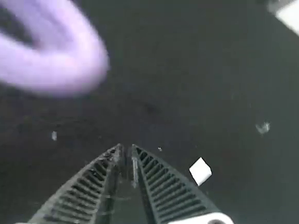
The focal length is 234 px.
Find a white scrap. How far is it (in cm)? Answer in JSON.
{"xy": [199, 171], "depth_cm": 28.5}
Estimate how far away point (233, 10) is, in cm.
33.8
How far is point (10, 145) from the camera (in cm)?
23.4
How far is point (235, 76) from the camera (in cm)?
32.0
